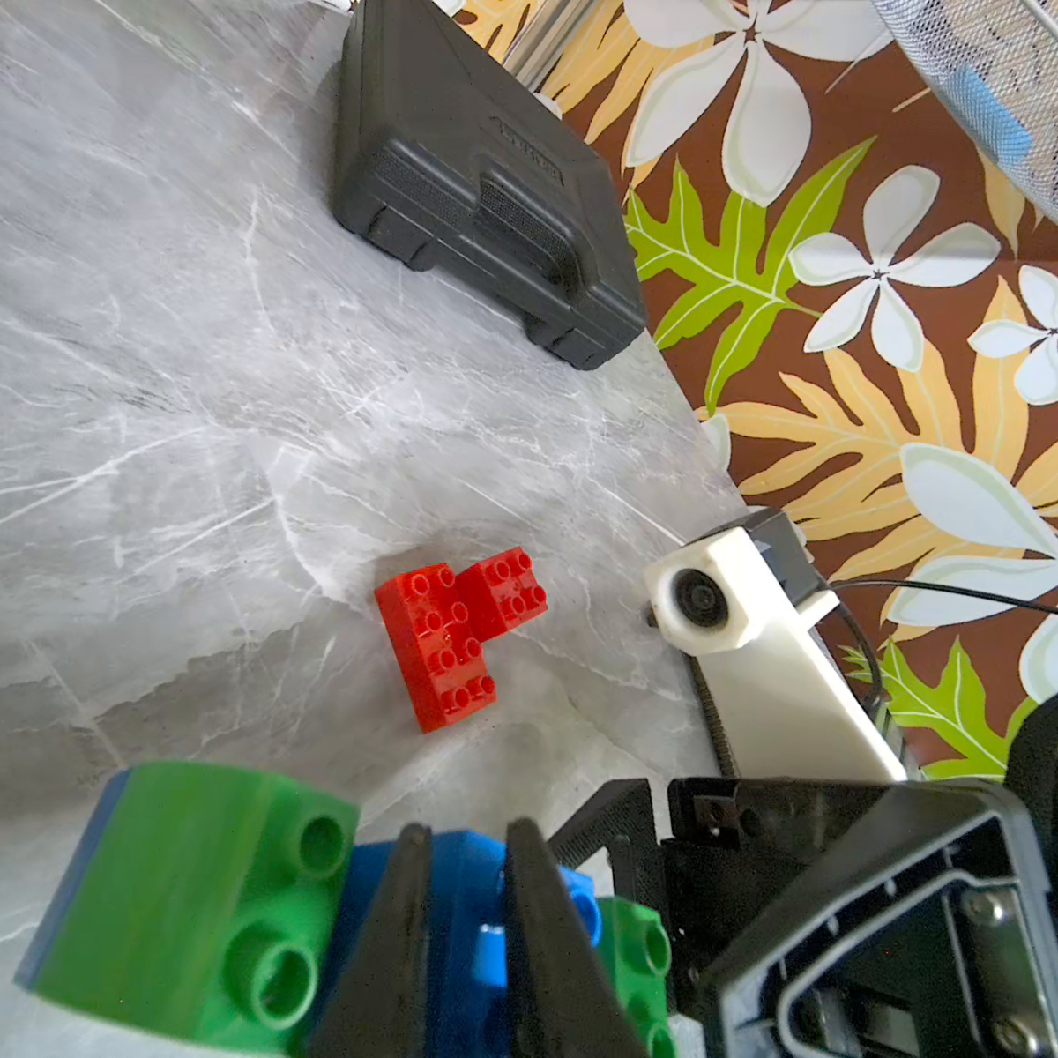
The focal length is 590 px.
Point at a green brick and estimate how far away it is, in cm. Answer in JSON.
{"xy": [182, 945], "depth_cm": 8.2}
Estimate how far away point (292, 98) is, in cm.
37.5
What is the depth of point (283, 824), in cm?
9.2
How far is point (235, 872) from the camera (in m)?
0.086
